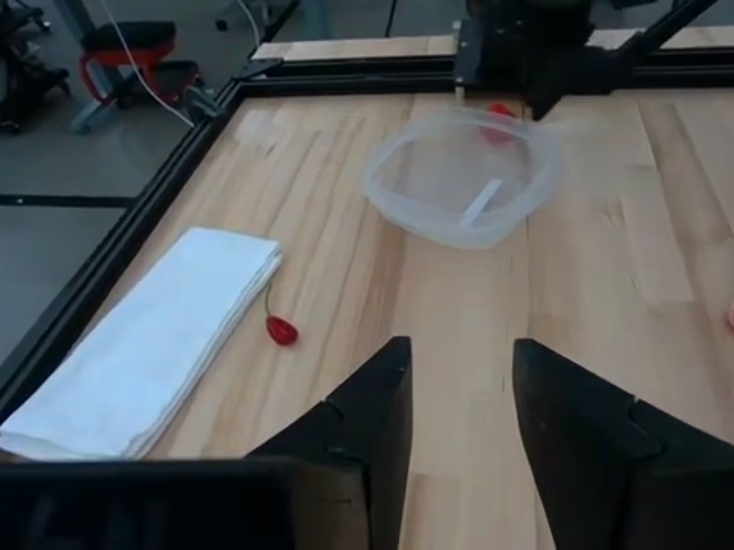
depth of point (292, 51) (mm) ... 813
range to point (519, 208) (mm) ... 460
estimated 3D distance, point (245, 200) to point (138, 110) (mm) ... 2416
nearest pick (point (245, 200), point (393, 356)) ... point (393, 356)
